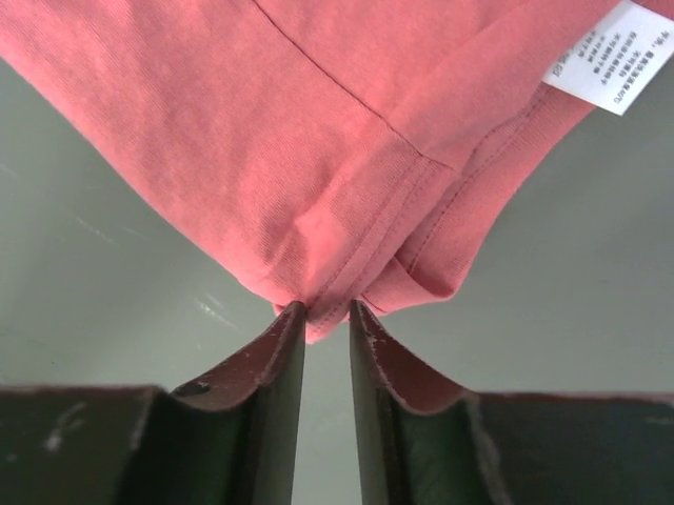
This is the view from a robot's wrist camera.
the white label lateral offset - Right 84 mm
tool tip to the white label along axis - 39 mm
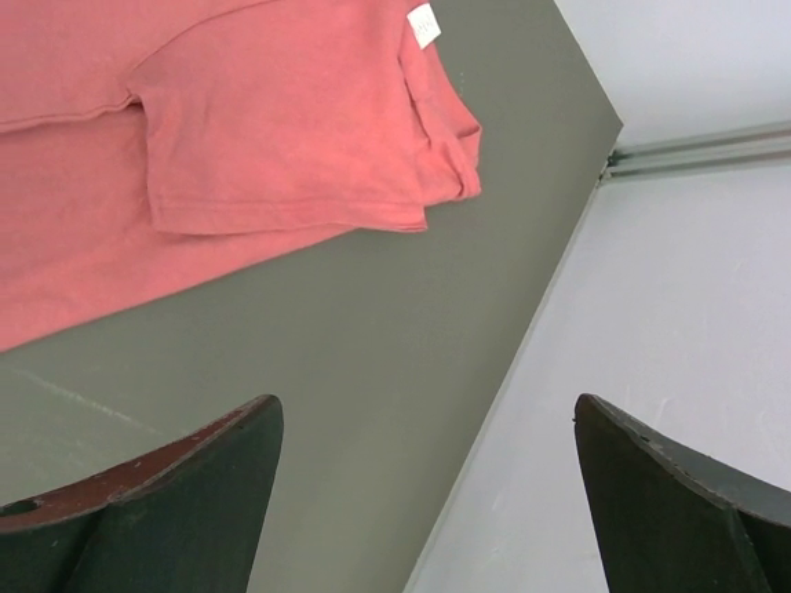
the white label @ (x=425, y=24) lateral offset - Left 8 mm
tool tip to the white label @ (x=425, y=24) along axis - 390 mm
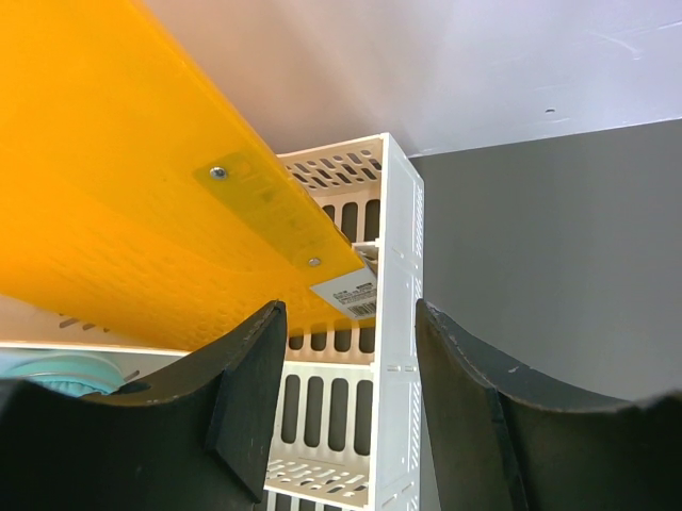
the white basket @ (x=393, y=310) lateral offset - Right 30 mm
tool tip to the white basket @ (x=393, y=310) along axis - 73 mm
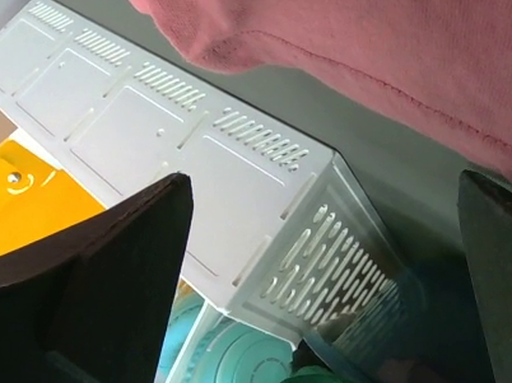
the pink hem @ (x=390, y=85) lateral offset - Right 16 mm
